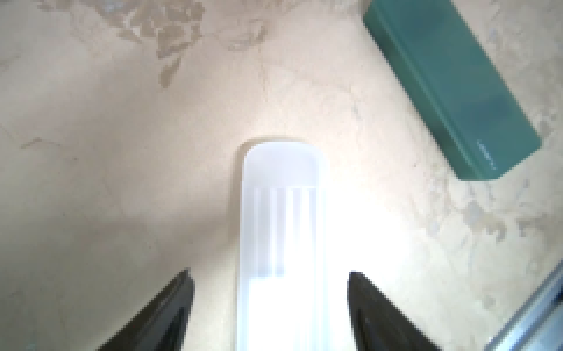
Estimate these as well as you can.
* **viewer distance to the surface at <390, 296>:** 18 centimeters.
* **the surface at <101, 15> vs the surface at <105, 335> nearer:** The surface at <105, 335>.
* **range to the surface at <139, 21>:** 19 centimeters.
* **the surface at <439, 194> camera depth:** 19 centimeters.
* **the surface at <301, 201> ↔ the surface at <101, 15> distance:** 25 centimeters.
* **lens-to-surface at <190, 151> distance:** 18 centimeters.
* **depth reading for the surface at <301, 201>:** 18 centimeters.
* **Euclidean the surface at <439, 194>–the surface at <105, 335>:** 32 centimeters.
